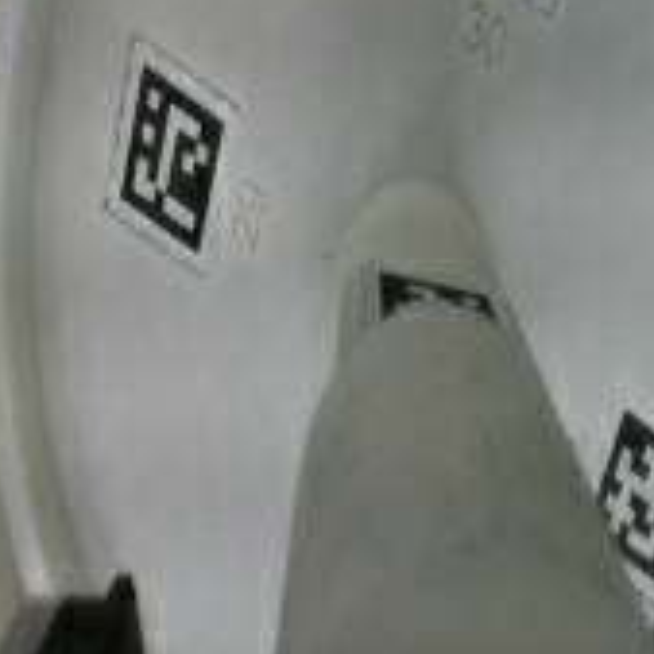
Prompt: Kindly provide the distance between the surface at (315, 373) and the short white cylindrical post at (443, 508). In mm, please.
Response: 97

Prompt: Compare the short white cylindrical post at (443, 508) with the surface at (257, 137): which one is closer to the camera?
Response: short white cylindrical post at (443, 508)

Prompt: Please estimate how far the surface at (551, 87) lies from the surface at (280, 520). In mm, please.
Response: 91

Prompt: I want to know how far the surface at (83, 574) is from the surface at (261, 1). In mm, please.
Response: 97

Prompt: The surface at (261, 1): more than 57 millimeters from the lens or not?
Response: yes

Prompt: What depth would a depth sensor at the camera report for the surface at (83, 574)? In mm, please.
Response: 167

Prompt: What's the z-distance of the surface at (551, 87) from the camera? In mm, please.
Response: 138

